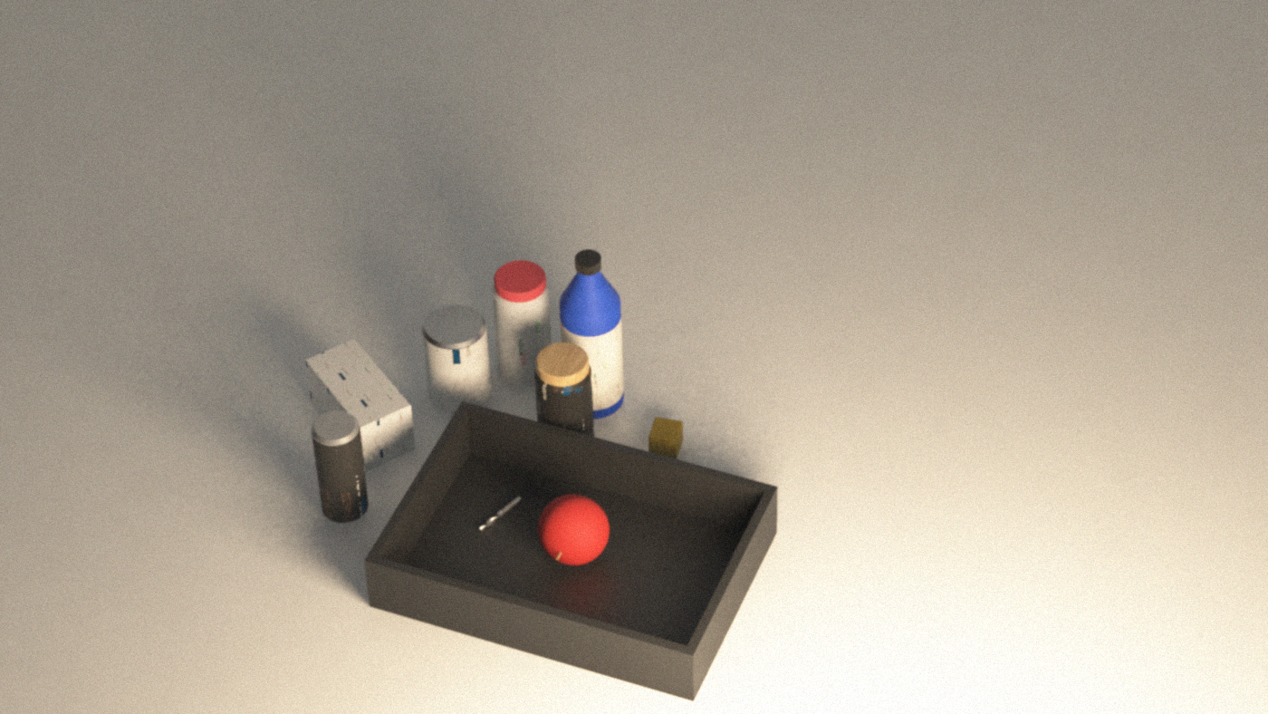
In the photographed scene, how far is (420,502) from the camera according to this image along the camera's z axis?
3.471m

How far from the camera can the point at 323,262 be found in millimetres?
3834

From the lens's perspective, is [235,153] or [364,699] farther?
[235,153]

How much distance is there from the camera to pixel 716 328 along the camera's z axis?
373.4 centimetres

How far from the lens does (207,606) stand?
11.271 ft

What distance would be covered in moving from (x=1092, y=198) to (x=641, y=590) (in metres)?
0.850

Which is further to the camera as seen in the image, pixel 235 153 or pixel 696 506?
pixel 235 153

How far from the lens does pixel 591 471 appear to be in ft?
11.580

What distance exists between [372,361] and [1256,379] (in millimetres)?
1028

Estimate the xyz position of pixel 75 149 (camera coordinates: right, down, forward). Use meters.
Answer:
(-0.713, -0.265, 3.998)

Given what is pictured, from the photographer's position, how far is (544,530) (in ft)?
11.237

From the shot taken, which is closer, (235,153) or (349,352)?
(349,352)

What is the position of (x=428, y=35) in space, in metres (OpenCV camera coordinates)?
(-0.272, -0.425, 4.149)

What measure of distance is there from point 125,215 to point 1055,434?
1.190 metres

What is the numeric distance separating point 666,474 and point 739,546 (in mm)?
150

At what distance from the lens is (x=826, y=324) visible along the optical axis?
3.734m

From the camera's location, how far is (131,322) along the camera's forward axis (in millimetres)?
3765
